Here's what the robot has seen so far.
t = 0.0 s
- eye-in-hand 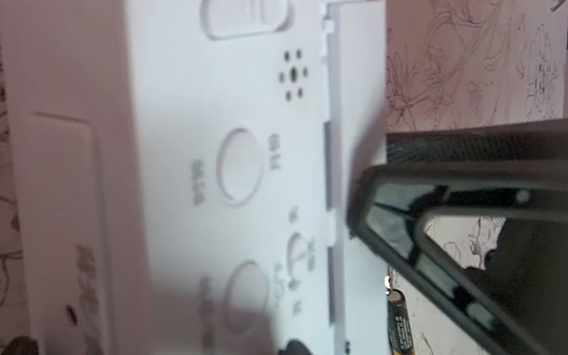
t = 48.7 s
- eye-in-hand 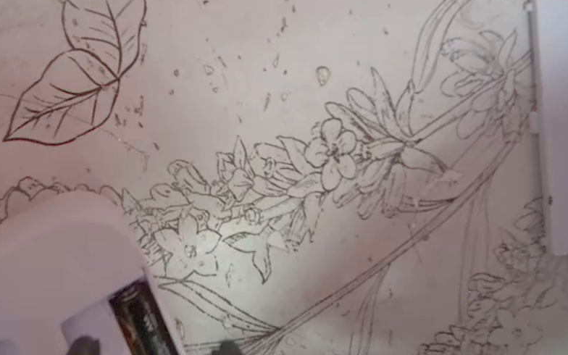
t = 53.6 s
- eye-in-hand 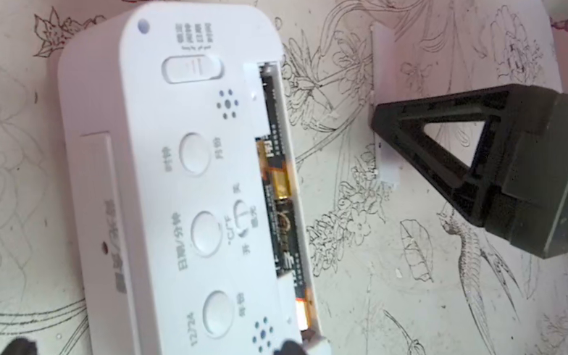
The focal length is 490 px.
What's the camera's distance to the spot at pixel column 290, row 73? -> 26.5 cm
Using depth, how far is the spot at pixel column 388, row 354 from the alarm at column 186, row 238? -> 20.8 cm
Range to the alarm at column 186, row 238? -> 14.6 cm
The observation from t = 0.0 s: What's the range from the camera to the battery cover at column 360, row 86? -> 11.8 cm
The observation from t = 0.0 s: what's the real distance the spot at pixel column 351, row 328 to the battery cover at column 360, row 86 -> 5.3 cm
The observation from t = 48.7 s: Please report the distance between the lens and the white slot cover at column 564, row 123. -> 22.8 cm
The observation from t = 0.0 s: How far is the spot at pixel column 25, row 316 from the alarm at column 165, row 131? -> 6.5 cm
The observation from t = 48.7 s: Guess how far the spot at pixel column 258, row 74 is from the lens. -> 17.4 cm
